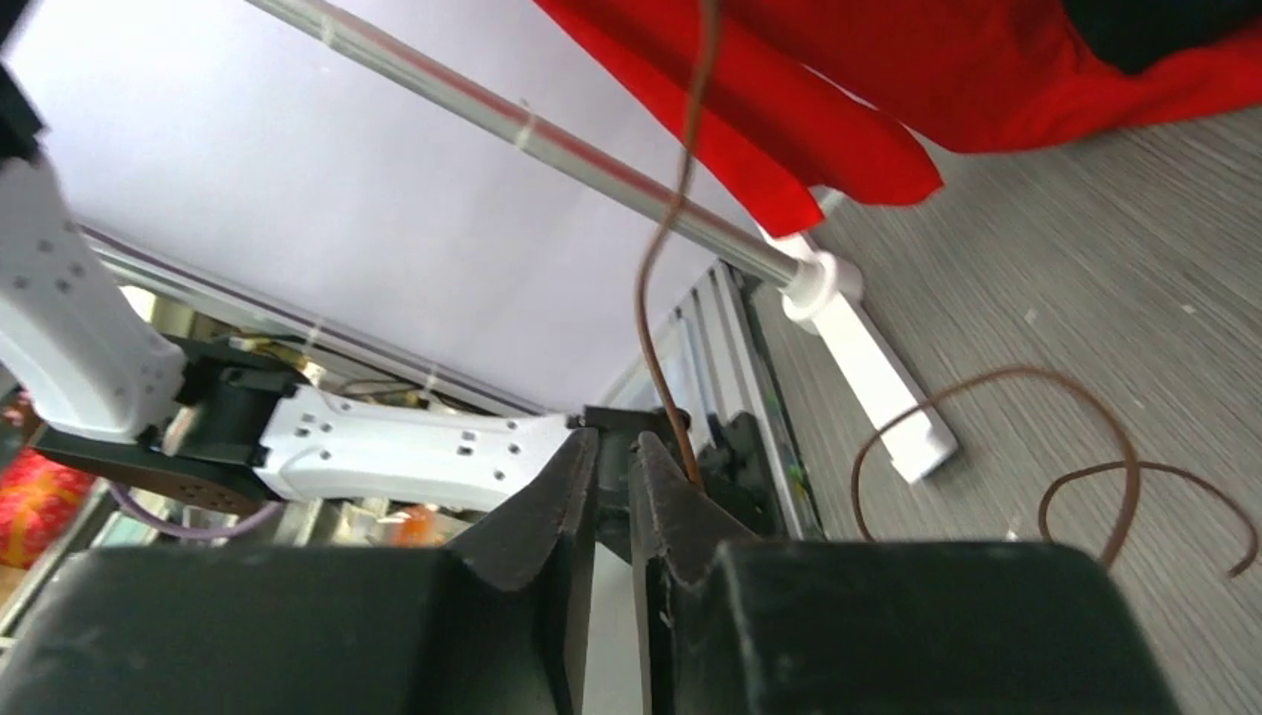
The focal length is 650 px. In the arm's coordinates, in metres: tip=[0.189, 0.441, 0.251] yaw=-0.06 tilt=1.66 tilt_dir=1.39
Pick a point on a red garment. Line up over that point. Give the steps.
Red garment: pixel (979, 73)
Going straight down, the gripper lands at: (1132, 685)
Gap right in the picture ~ 0.114 m, after correcting for the viewing angle (in raw pixels, the point is left of the landing spot)
Gap up in the picture ~ 0.248 m
Picture right, in the arm's axes = (cos(yaw), sin(yaw)) = (cos(-0.06), sin(-0.06)) = (0.998, -0.060)
Picture up, in the arm's axes = (-sin(yaw), cos(yaw)) = (0.060, 0.998)
Move = gap right * picture right + gap up * picture up = 0.114 * (0.998, -0.060) + 0.248 * (0.060, 0.998) = (0.129, 0.241) m
New position = tip + move = (0.189, 0.441) + (0.129, 0.241) = (0.318, 0.682) m
Distance to move = sqrt(0.129**2 + 0.241**2) = 0.273 m
Already lined up (within 0.02 m)? 0.273 >= 0.02, so no
